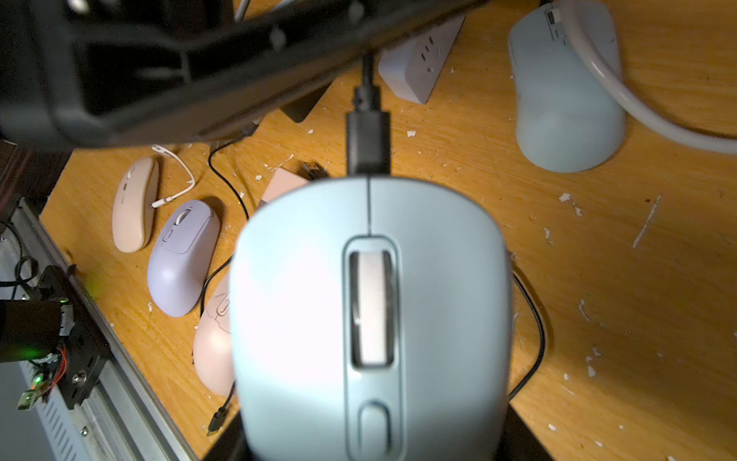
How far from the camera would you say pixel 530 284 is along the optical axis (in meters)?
0.200

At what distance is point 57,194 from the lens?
1.636 feet

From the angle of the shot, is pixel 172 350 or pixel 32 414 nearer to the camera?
pixel 172 350

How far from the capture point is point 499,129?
0.740 ft

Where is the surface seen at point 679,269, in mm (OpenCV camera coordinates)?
(165, 19, 172)

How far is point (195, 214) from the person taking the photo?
31.3 centimetres

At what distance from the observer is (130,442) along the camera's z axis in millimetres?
315

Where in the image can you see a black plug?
[368,143]

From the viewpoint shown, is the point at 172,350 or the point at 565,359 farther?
the point at 172,350

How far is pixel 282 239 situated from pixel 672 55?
0.852 feet

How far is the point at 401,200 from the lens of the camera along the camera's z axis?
60 millimetres

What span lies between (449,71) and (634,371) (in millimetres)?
218

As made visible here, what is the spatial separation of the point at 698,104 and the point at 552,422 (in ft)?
0.618

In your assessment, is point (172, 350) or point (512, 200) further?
point (172, 350)

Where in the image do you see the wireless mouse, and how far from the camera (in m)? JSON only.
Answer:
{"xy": [371, 315], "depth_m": 0.058}

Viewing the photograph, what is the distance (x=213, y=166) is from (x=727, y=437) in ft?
1.390

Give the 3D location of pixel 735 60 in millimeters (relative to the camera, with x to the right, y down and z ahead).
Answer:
(208, -90, 177)

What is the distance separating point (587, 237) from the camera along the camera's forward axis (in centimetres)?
19.2

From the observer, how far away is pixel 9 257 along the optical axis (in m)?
0.505
